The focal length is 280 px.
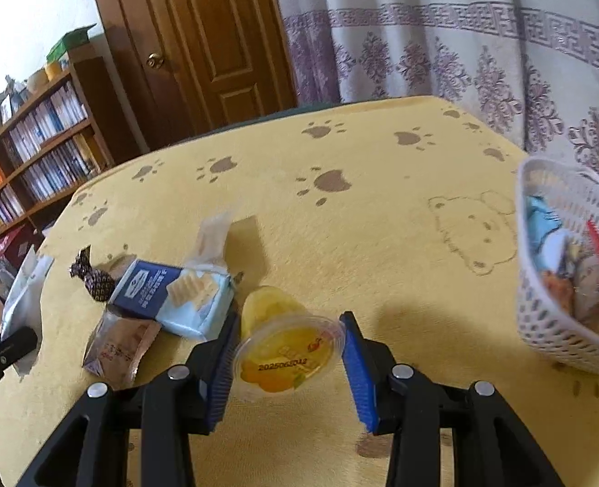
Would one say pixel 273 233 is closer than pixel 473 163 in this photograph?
Yes

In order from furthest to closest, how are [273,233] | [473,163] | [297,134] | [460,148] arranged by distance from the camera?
[297,134] → [460,148] → [473,163] → [273,233]

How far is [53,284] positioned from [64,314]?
8.2 centimetres

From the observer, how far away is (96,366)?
16.4cm

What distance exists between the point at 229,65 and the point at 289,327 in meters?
1.245

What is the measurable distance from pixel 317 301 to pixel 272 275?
0.045m

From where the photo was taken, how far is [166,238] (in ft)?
0.912

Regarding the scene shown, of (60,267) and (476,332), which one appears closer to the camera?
(476,332)

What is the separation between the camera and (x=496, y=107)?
1.007 ft

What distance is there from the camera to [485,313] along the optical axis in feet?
0.526

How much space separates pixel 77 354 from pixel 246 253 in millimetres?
195

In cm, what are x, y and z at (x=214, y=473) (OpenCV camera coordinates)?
(-4.9, 13.6, 11.8)

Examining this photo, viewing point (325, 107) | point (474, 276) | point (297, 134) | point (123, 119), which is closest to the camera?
point (474, 276)

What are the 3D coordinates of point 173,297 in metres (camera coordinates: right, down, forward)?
(-0.098, 0.042, 0.199)

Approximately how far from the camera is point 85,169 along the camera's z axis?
3.406ft

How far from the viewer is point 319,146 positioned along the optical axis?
35.8 centimetres

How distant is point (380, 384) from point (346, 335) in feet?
0.101

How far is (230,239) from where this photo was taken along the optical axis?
0.850ft

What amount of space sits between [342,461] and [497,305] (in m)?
0.147

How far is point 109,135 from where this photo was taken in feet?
3.078

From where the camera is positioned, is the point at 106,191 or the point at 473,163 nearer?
the point at 473,163

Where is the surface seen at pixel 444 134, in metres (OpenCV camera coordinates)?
(0.206, -0.154, 0.339)

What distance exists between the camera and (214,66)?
3.272ft
